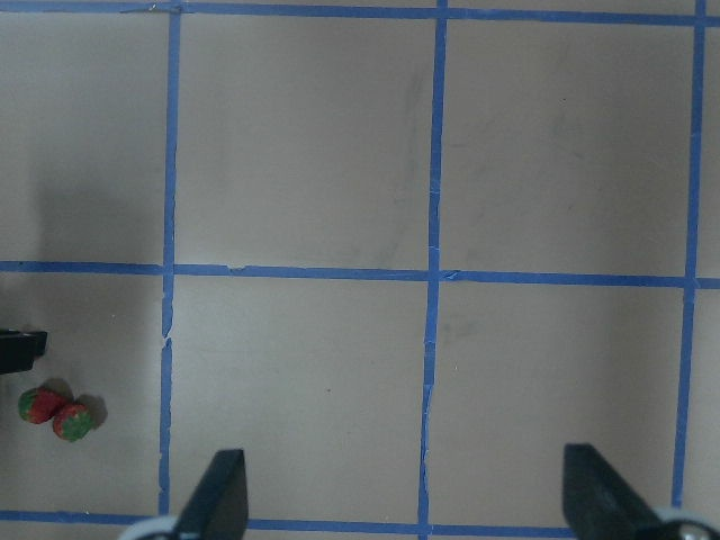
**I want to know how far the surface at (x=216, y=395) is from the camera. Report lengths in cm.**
Maybe 48.2 centimeters.

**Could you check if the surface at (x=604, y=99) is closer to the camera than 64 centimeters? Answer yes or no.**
yes

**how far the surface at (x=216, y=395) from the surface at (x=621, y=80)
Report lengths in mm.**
Around 466 millimeters.

